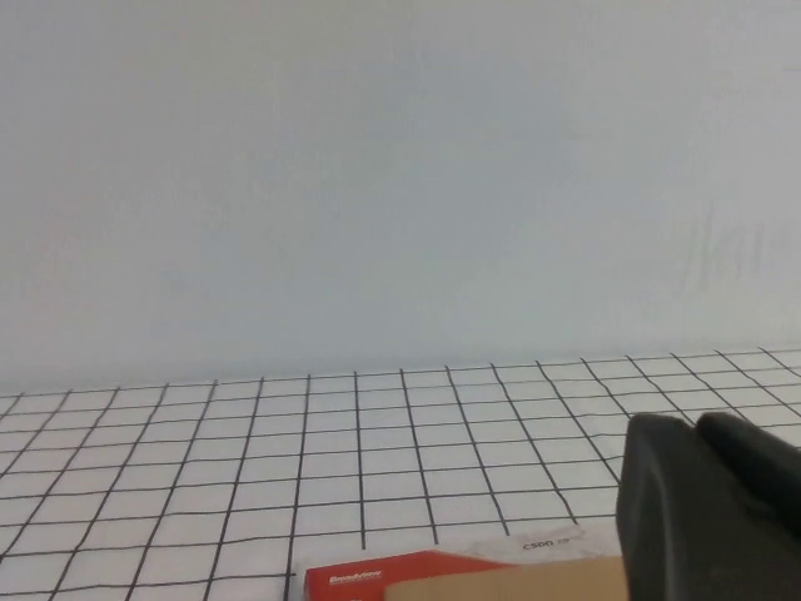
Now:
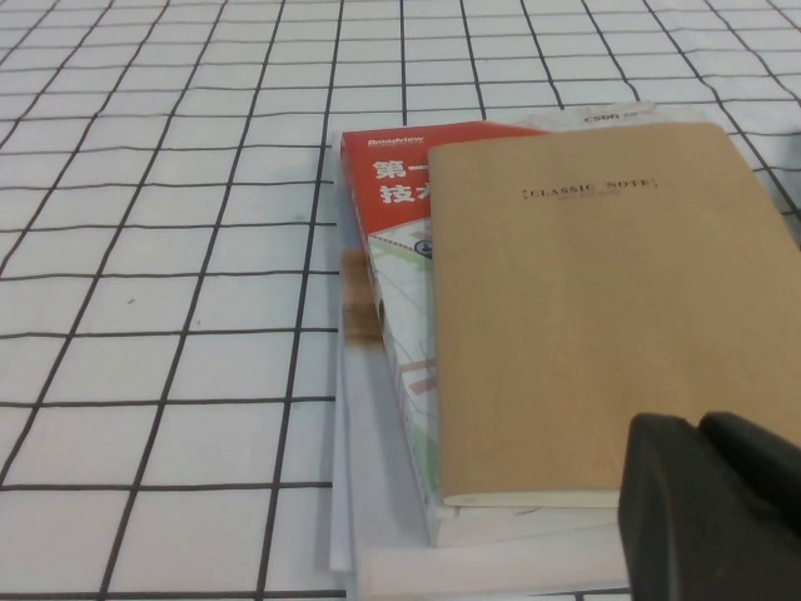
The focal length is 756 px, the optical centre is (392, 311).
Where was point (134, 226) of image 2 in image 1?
out of view
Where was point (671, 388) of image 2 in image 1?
out of view
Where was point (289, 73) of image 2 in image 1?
[258, 492]
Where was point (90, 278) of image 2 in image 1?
out of view
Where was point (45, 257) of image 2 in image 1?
out of view
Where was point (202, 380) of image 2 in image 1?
out of view
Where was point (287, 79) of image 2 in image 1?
[255, 499]
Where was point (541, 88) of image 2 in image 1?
[484, 500]
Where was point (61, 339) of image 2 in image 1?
out of view
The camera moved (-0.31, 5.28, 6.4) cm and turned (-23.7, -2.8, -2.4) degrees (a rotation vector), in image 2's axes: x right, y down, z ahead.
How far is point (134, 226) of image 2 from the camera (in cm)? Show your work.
Same point in image 1: out of view, so can't triangulate
Depth ~ 38.9 cm
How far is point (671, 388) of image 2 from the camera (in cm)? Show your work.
Same point in image 1: out of view, so can't triangulate
Depth ~ 24.2 cm
